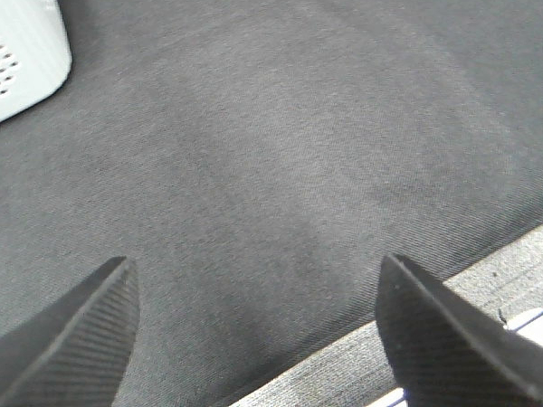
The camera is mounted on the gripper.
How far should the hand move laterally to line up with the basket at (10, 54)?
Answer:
It's 18.1 centimeters left.
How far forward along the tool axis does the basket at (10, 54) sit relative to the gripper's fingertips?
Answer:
Approximately 24.8 centimeters.
